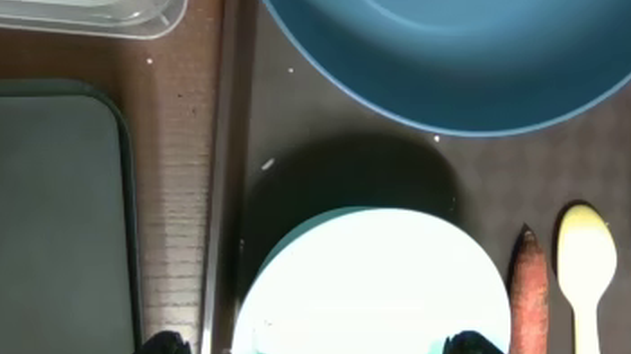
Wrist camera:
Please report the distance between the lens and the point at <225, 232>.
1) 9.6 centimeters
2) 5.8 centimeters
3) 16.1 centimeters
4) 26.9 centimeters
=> 4)
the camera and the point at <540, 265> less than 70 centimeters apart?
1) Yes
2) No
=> 1)
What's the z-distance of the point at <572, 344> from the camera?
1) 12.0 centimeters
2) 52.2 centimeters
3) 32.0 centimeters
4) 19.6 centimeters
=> 3)
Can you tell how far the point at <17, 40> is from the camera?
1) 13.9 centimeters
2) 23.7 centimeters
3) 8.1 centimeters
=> 2)
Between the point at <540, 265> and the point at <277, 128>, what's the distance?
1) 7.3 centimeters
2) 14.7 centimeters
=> 2)
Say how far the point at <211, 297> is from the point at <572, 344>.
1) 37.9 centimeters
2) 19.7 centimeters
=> 2)
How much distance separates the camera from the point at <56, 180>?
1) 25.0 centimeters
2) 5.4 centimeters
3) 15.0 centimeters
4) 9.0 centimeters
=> 1)
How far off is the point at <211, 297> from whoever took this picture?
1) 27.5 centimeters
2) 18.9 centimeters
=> 1)
